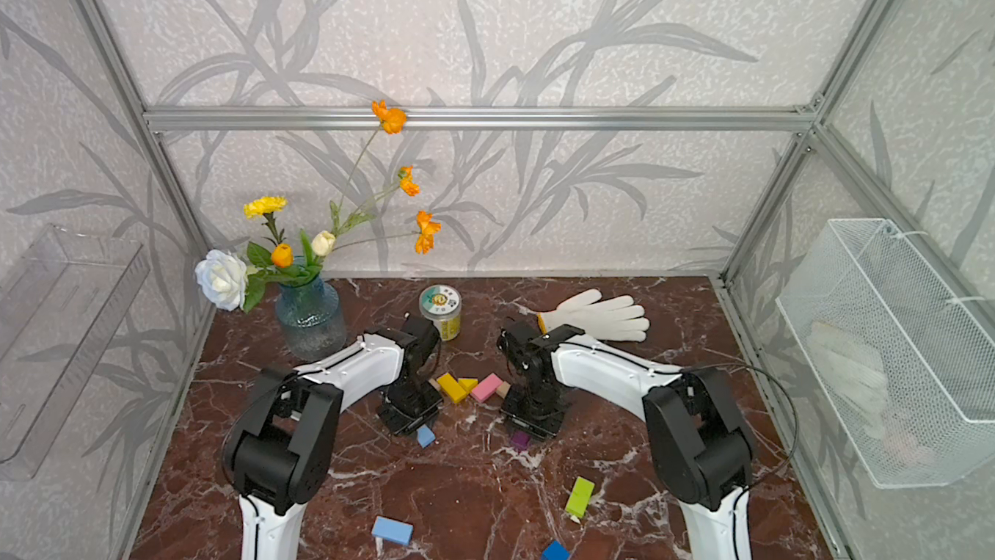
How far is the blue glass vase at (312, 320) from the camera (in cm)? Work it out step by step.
Edge pixels: (282, 327), (341, 313)
Real span ≈ 11.2 cm
Apparent span = √((341 − 282)² + (327 − 313)²) = 61 px
Focal length ≈ 540 px
Depth = focal length × real span ÷ apparent span = 540 × 11.2 ÷ 61 = 99.1 cm
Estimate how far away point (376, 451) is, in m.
0.960
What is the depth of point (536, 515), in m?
0.889
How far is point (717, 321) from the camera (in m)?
1.156
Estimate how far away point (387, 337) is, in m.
0.744
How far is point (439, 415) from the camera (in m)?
0.901
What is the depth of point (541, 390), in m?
0.819
